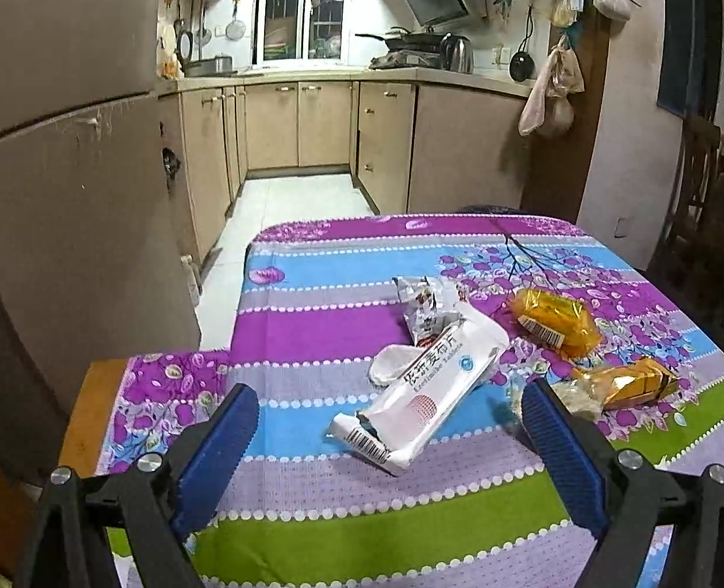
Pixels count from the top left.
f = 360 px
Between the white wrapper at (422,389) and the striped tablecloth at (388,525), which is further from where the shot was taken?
The white wrapper sits farther back.
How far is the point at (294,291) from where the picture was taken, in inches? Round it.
It's 15 inches away.
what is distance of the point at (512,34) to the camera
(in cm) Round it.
120 centimeters.
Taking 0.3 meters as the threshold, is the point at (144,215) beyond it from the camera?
Yes
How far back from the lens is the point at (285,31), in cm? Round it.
The depth is 235 centimeters.
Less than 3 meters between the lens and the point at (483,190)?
Yes
